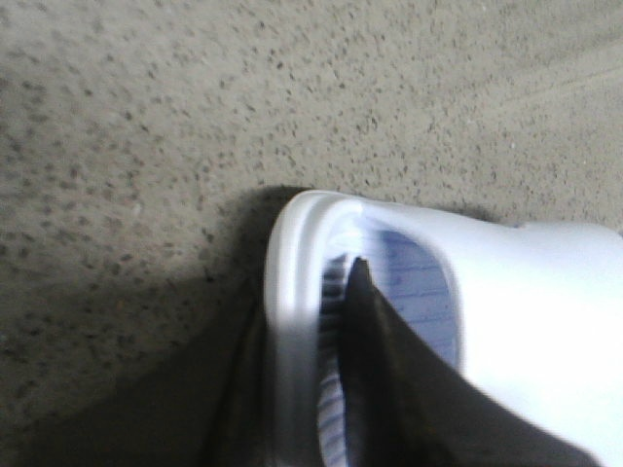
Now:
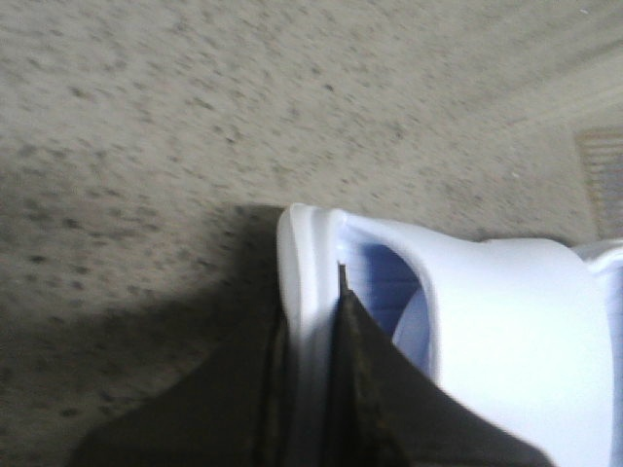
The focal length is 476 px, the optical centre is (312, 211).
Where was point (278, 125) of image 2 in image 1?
[486, 189]
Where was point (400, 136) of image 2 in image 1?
[557, 175]
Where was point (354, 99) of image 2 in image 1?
[529, 150]
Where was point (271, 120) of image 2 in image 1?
[482, 186]
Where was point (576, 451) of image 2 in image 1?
out of view
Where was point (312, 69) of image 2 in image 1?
[503, 132]
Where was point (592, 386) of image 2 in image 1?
out of view
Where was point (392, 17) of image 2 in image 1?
[551, 62]
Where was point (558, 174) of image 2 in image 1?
out of view
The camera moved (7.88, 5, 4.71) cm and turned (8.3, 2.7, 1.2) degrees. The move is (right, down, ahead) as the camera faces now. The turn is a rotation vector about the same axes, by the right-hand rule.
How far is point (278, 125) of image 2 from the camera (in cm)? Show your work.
Same point in image 1: (486, 189)
Lens distortion: small
With the camera's turn undone = (486, 189) rotated by (-8.3, -2.7, -1.2) degrees = (462, 255)
Parallax in x = 462 - 278 = 184 px
Pixels from centre = 462 - 312 = 150 px
Depth = (focal length * move right - pixels from centre * move ahead) / parallax = (476 * 7.88 - 150 * 4.71) / 184 = (3750.88 - 706.5) / 184 = 3044.38 / 184 = 16.5 cm
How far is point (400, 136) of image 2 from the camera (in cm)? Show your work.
Same point in image 1: (557, 175)
Lens distortion: small
With the camera's turn undone = (557, 175) rotated by (-8.3, -2.7, -1.2) degrees = (529, 239)
Parallax in x = 529 - 400 = 129 px
Pixels from centre = 529 - 312 = 217 px
Depth = (focal length * move right - pixels from centre * move ahead) / parallax = (476 * 7.88 - 217 * 4.71) / 129 = (3750.88 - 1022.07) / 129 = 2728.81 / 129 = 21.2 cm
